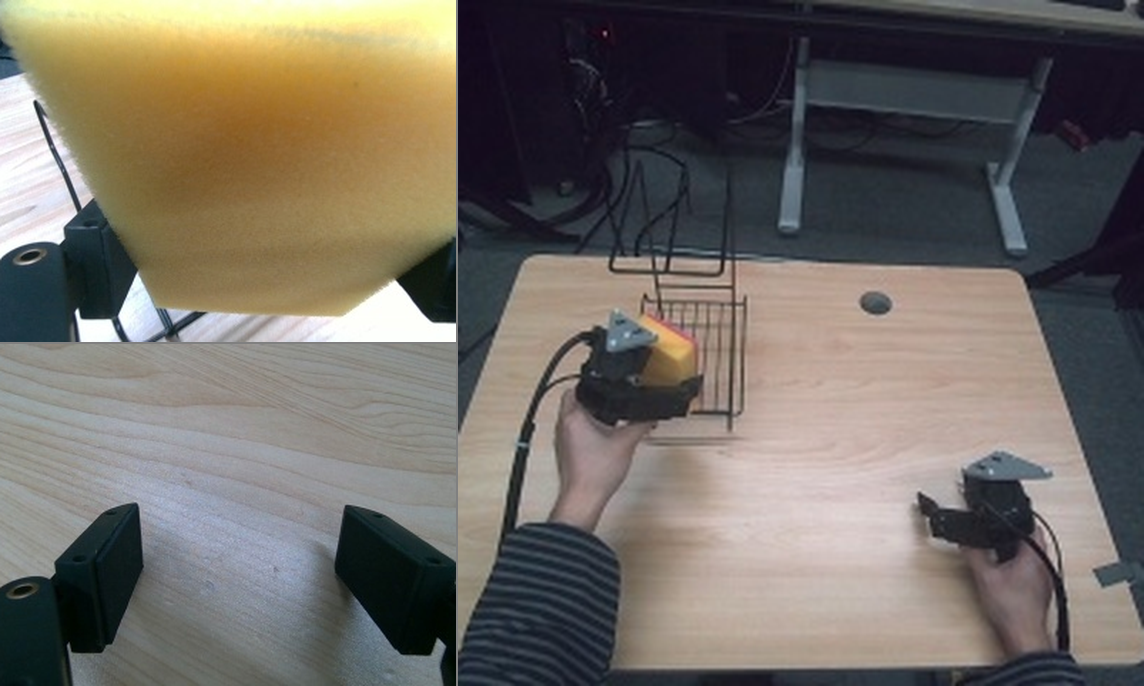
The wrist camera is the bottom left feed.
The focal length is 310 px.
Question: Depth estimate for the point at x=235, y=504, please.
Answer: roughly 11.8 cm

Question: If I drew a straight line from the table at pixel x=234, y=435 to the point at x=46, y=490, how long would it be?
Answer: roughly 7.9 cm

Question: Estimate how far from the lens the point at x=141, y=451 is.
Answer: roughly 12.7 cm

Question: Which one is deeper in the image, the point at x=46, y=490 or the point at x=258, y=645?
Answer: the point at x=46, y=490

